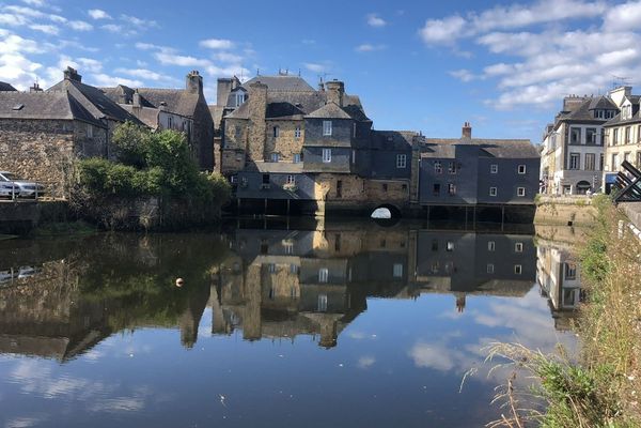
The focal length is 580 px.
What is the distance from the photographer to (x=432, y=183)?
54.0 m

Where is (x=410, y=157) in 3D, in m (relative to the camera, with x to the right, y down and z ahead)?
(8.46, -5.26, 54.78)

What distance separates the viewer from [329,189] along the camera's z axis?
50625 millimetres

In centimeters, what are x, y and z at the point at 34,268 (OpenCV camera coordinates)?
(-962, 182, 1967)

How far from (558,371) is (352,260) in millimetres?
18965

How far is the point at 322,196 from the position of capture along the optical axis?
5053cm

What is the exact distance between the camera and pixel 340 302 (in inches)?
669

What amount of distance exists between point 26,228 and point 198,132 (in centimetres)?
2762

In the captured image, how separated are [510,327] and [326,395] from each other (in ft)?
21.8

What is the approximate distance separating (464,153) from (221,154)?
2228cm

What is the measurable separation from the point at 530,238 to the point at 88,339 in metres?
31.5

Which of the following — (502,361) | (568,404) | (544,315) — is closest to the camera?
(568,404)

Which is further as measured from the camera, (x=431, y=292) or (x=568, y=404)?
(x=431, y=292)

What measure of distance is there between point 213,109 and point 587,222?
4091 cm

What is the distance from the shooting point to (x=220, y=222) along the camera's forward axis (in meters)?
43.2

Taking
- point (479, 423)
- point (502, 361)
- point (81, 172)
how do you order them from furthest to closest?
point (81, 172) > point (502, 361) > point (479, 423)

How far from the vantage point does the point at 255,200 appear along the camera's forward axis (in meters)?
52.7

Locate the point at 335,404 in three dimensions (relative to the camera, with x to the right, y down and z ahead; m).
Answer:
(0.24, 2.91, 8.93)

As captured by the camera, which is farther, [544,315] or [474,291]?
[474,291]

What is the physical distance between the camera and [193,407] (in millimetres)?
8695

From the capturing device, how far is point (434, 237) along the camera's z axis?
3734 cm

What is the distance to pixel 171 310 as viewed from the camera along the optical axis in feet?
48.5

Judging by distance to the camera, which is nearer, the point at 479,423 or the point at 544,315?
the point at 479,423
